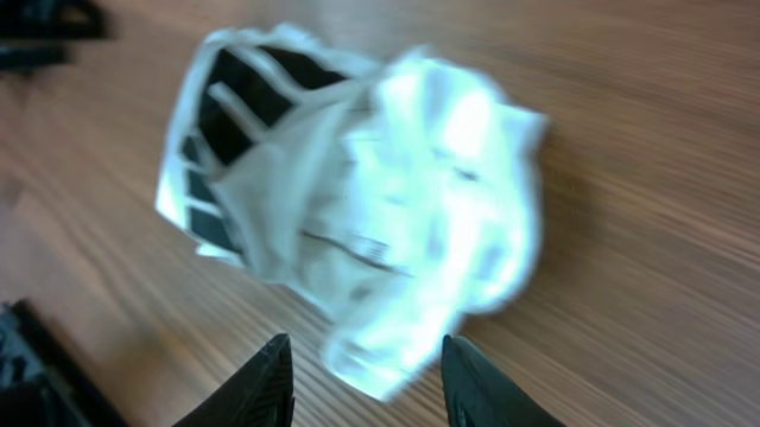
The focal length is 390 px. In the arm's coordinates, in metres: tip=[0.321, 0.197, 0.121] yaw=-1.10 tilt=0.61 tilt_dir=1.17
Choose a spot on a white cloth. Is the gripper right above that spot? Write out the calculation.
White cloth: pixel (358, 242)
Spot straight below the gripper: (476, 280)
Gap right in the picture ≈ -0.058 m
Gap up in the picture ≈ 0.021 m
Picture right, in the arm's axes = (cos(yaw), sin(yaw)) = (cos(-1.10), sin(-1.10)) = (0.454, -0.891)
Picture up, in the arm's axes = (-sin(yaw), cos(yaw)) = (0.891, 0.454)
Move = gap right × picture right + gap up × picture up = -0.058 × (0.454, -0.891) + 0.021 × (0.891, 0.454) = (-0.008, 0.061) m
Goal = tip + move = (0.321, 0.197) + (-0.008, 0.061) = (0.313, 0.258) m
Length of the move = √((-0.008)² + 0.061²) = 0.062 m
Lined up (within 0.02 m)? 0.062 ≥ 0.02, so no
